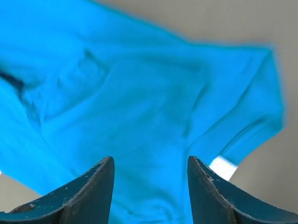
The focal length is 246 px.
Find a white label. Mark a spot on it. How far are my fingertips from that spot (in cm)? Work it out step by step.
Where the fingertips would meet: at (150, 160), depth ≈ 14.9 cm
White label: at (224, 166), depth ≈ 26.5 cm
Forward = object depth - fingertip depth = 26.5 - 14.9 = 11.6 cm
Right of the fingertips ≈ 7.7 cm
Down from the fingertips ≈ 2.3 cm
Straight-line distance = sqrt(forward^2 + right^2 + down^2) = sqrt(11.6^2 + 7.7^2 + 2.3^2) = 14.1 cm
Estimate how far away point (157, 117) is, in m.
0.255
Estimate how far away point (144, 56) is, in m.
0.246
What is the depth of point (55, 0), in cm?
24.3
